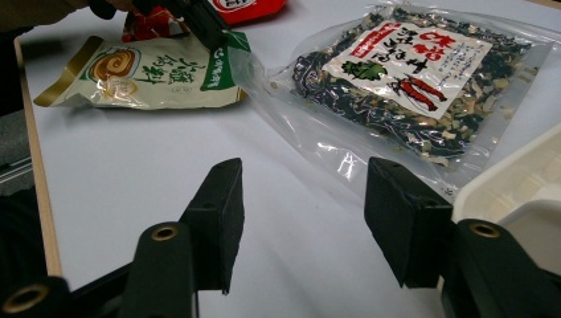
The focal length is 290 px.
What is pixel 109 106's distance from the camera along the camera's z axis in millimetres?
248

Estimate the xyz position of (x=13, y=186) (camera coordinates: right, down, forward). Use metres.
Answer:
(-0.999, 0.103, 1.073)

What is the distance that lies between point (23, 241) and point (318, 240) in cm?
27.6

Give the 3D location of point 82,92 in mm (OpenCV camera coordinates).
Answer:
(-172, -58, 248)

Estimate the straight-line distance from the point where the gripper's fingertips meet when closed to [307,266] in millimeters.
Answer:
65

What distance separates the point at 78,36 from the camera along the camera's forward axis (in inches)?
13.94

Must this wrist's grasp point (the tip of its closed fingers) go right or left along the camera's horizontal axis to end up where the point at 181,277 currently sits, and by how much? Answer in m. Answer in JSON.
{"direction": "left", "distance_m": 0.027}

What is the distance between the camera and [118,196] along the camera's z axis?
193 mm

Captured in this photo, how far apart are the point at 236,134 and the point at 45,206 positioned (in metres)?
0.142

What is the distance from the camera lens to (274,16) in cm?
34.8

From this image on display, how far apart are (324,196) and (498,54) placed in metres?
0.199

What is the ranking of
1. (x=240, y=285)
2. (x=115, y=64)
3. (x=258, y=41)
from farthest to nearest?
(x=258, y=41) → (x=115, y=64) → (x=240, y=285)

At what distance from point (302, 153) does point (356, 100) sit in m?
0.059

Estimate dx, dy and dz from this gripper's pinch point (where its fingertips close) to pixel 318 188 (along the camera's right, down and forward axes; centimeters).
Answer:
(1.6, 1.3, 7.2)

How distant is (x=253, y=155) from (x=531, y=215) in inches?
6.60

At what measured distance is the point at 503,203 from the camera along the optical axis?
0.497 feet

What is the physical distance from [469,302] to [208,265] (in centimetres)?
6.0

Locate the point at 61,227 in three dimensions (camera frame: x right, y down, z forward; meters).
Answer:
(-0.138, 0.043, 0.181)

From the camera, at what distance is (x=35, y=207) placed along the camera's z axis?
11.59 inches

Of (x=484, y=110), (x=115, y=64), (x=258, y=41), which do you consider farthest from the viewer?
(x=258, y=41)

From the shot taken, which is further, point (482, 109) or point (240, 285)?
point (482, 109)

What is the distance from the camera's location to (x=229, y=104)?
9.46 inches

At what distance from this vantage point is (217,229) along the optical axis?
0.070 m

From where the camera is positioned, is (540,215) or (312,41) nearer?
(540,215)

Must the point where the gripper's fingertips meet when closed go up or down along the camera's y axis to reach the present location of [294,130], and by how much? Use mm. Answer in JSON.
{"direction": "up", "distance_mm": 28}

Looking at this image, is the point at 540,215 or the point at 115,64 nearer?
the point at 540,215

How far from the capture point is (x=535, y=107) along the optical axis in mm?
212
